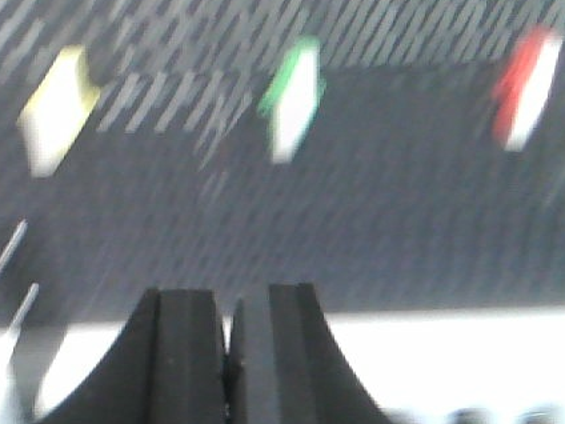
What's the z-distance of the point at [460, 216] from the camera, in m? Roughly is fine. 0.43 m
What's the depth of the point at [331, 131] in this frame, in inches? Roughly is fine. 15 in
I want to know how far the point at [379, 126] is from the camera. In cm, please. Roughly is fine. 39 cm
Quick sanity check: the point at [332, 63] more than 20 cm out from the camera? yes
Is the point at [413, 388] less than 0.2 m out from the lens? no
